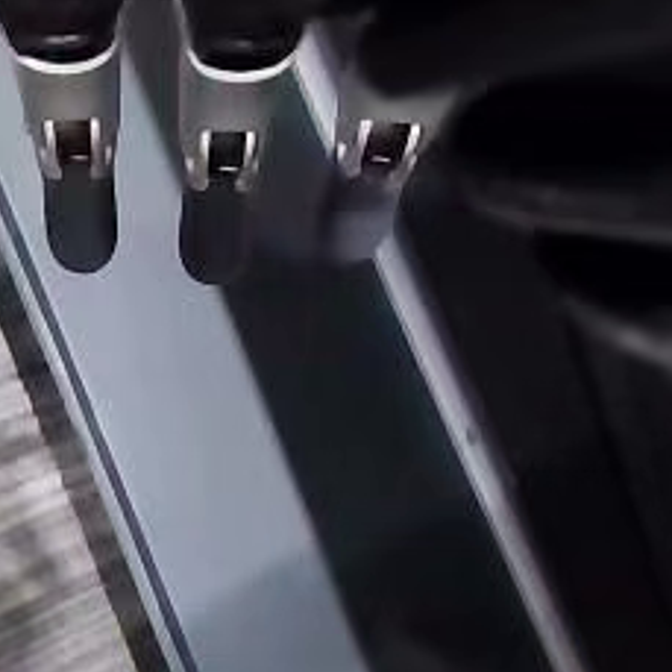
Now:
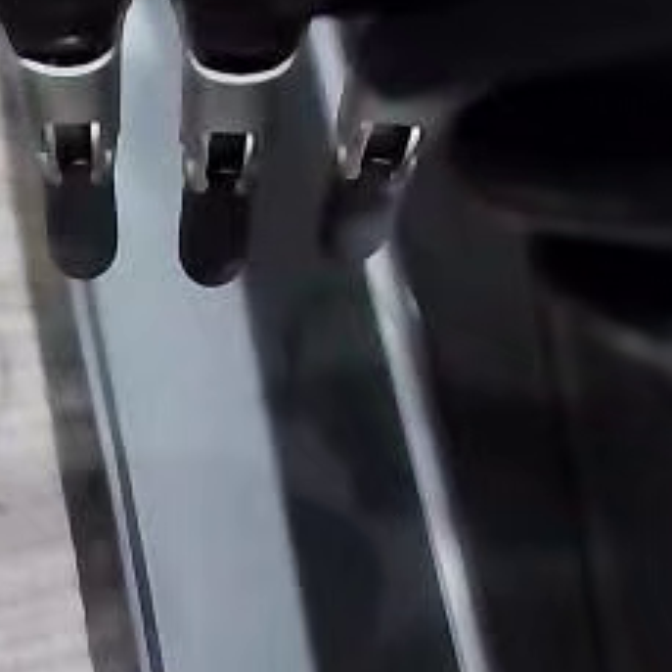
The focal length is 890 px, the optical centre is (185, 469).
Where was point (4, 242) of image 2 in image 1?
out of view
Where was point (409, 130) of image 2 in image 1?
on the gripper
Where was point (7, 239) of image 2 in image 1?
out of view
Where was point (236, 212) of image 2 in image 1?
on the gripper
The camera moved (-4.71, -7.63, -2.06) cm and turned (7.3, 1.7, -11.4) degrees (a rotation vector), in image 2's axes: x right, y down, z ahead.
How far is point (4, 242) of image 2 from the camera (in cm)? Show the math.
In image 1: out of view, so can't triangulate
Depth by eye: about 63.3 cm
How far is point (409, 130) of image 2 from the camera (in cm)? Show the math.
In image 1: it moves with the camera, so can't triangulate
Depth by eye: about 12.4 cm
